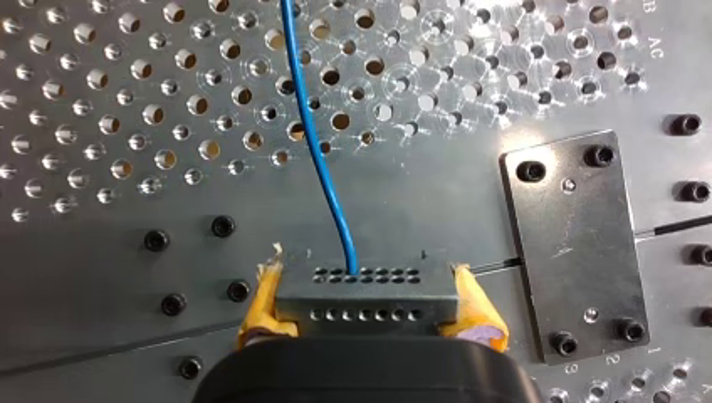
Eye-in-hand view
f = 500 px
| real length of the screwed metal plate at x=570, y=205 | 0.099 m |
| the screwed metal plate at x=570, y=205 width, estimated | 0.050 m |
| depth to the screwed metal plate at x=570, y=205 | 0.226 m |
